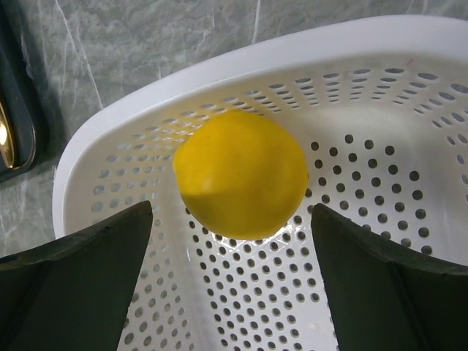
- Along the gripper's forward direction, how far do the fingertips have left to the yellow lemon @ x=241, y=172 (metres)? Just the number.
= 0.007
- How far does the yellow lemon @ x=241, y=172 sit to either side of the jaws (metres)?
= right: 0.006
